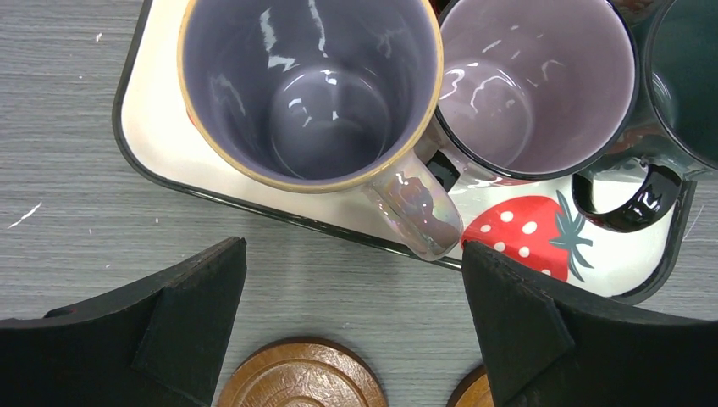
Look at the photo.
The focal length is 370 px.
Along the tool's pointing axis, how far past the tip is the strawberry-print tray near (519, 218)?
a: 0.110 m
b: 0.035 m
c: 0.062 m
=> c: 0.062 m
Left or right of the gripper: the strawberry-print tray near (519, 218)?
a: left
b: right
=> b: right
